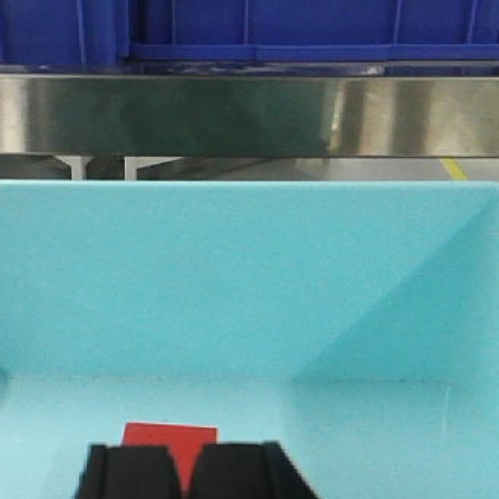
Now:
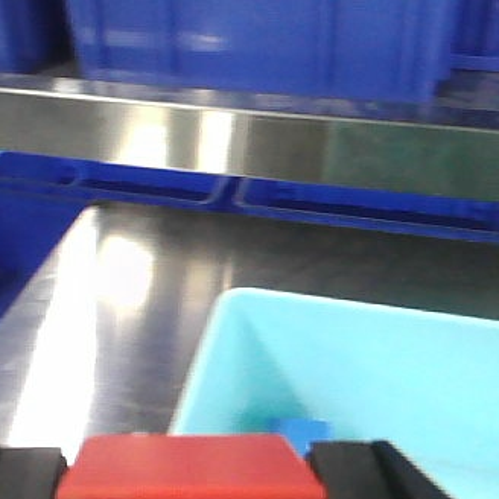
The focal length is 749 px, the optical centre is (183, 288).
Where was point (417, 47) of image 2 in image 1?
[88, 13]
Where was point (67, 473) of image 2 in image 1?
on the gripper
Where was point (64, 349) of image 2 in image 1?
out of view
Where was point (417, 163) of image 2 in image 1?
[94, 119]
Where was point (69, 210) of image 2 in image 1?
out of view
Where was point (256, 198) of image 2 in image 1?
hidden
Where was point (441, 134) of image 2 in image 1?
[111, 83]
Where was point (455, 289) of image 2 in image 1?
hidden
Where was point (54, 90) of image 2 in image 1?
out of view
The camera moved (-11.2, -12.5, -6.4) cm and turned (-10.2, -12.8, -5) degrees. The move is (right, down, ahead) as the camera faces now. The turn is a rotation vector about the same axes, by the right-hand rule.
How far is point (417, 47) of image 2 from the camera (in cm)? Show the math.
In image 1: (88, 13)
Lens distortion: small
With the camera's turn undone = (88, 13) rotated by (10.2, 12.8, 5) degrees = (288, -152)
Shift in y = -152 - 47 = -199 px
Pixels from centre = -152 - 288 = -440 px
Depth = (focal length * move down - pixels from centre * move ahead) / shift = (749 * (-12.5) - (-440) * (-6.4)) / (-199) = (-9362.5 - 2816) / (-199) = -12178.5 / (-199) = 61.2 cm
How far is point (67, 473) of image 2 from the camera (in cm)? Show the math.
In image 1: it moves with the camera, so can't triangulate
Depth: about 9.7 cm
